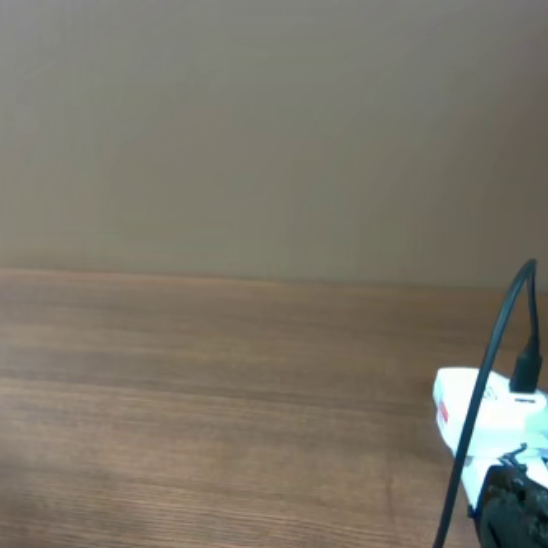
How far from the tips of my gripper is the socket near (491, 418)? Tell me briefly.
Distance from the fingertips to the socket near (491, 418): 28.5 centimetres.

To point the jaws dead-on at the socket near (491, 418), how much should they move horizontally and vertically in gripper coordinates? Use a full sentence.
The gripper should go 16.3 centimetres right and 13.2 centimetres down.

